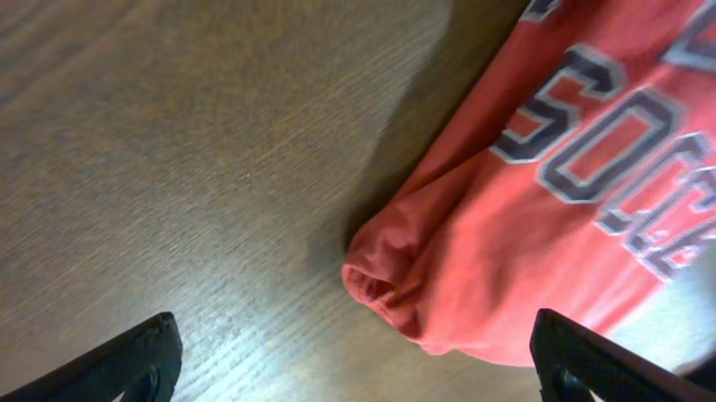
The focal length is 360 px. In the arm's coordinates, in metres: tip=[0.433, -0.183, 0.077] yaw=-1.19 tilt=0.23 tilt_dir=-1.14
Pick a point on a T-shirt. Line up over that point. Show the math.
T-shirt: at (548, 213)
Spot straight below the gripper: (316, 198)
Error right in the image ≈ 0.092 m
Error up in the image ≈ 0.003 m
Image right, in the arm's axes = (cos(yaw), sin(yaw)) = (cos(-1.19), sin(-1.19)) = (0.372, -0.928)
Image up, in the arm's axes = (-sin(yaw), cos(yaw)) = (0.928, 0.372)
Move = error right × image right + error up × image up = 0.092 × (0.372, -0.928) + 0.003 × (0.928, 0.372) = (0.037, -0.084) m
New position = tip + move = (0.433, -0.183) + (0.037, -0.084) = (0.470, -0.267) m
Distance to move = √(0.037² + (-0.084)²) = 0.092 m
Already lined up (within 0.02 m)? 0.092 ≥ 0.02, so no
